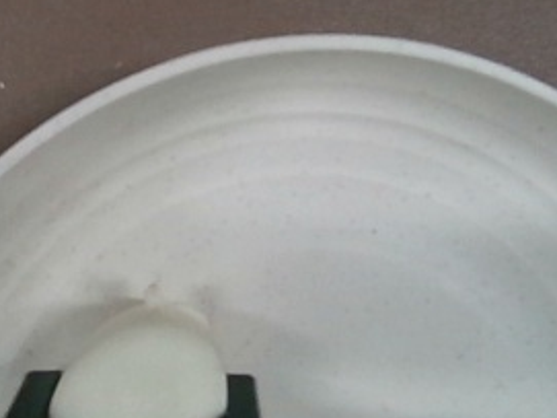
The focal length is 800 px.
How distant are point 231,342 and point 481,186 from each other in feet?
0.210

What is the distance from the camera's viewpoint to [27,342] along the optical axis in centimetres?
16.3

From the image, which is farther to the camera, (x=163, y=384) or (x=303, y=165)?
(x=303, y=165)

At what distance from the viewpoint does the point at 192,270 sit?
0.171 metres

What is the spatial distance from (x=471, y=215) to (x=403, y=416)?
4.7 cm

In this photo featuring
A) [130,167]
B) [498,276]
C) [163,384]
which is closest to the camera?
[163,384]

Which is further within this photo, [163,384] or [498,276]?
[498,276]

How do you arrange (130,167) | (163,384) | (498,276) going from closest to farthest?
(163,384) < (130,167) < (498,276)

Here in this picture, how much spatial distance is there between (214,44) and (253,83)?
19 millimetres

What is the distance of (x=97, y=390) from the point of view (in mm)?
139

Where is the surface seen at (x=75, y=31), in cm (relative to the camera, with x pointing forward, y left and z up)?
(16.6, 4.4, 3.8)

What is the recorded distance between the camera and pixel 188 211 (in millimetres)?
169

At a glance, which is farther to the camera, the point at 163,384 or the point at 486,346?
the point at 486,346

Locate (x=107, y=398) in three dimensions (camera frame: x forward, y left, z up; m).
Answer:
(0.138, 0.030, -0.033)

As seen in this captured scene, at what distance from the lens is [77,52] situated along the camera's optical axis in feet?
0.547

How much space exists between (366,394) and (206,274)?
0.145 feet

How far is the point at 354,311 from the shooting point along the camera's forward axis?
0.179 m

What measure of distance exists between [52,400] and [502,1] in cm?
13.1

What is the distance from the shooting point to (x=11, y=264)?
0.517 feet

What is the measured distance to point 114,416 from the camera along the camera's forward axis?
136 mm

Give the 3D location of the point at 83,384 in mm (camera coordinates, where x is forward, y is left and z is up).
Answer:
(140, 35, -31)

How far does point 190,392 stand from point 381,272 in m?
0.056

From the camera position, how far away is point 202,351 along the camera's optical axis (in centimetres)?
14.9
